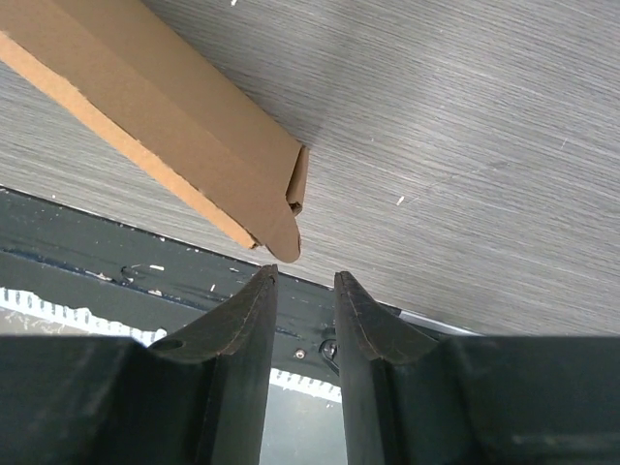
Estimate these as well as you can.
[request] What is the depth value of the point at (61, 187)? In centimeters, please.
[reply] About 31.2 centimeters
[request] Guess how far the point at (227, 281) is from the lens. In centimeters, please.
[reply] About 34.3 centimeters
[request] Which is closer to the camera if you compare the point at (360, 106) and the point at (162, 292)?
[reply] The point at (360, 106)
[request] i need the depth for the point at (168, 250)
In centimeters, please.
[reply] About 33.3 centimeters
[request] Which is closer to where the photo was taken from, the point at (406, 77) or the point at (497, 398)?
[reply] The point at (497, 398)
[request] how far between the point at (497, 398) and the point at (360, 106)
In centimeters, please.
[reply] About 26.7 centimeters
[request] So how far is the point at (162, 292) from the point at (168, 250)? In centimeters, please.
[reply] About 4.5 centimeters
